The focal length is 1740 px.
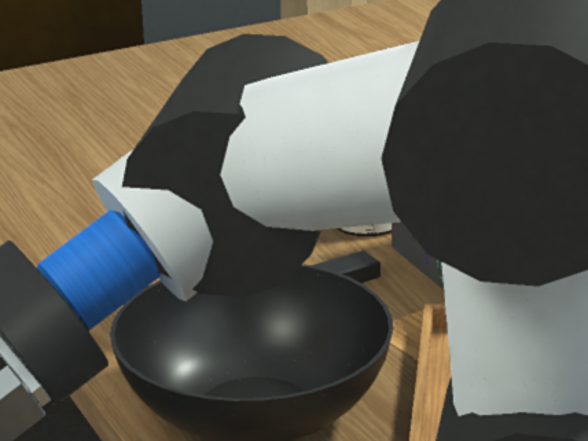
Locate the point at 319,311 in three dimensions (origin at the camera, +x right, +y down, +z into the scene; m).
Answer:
(0.018, 0.064, 1.239)

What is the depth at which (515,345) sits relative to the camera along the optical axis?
726mm

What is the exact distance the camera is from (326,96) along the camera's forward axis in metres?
0.79

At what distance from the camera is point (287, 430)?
1108 mm

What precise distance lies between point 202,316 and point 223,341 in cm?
2.3

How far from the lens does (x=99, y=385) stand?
1229mm

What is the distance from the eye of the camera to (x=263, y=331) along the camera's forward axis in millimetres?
1248

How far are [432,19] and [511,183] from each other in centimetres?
10.4

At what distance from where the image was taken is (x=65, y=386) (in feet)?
2.83

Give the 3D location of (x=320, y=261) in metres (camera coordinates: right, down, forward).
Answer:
(0.021, 0.033, 1.393)

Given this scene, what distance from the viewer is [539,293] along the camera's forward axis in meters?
0.71

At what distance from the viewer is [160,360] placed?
121.1cm

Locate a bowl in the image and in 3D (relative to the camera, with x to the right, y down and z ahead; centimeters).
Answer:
(254, 356), at (-2.8, 9.7, 124.1)
